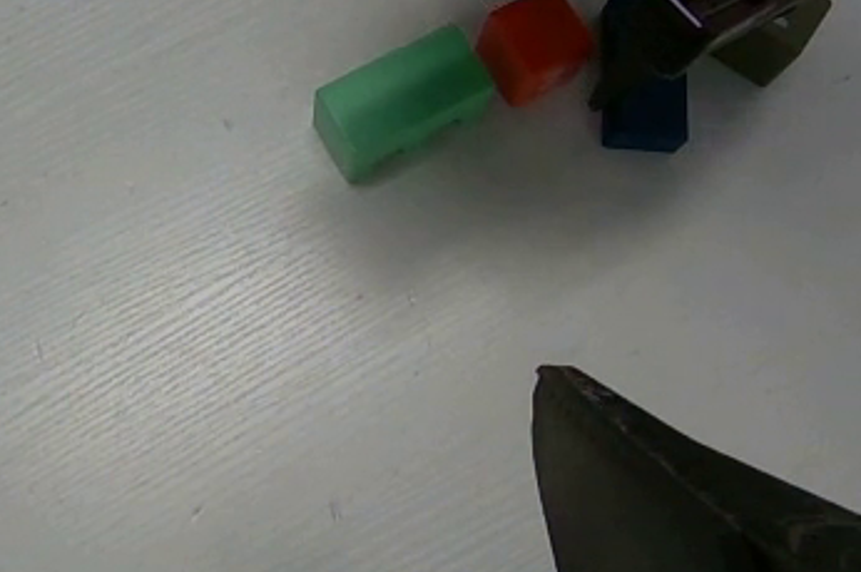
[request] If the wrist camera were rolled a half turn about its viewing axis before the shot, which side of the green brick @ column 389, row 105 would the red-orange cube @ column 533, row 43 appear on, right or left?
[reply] left
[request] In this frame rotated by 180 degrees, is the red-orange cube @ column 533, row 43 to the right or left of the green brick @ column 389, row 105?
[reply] left
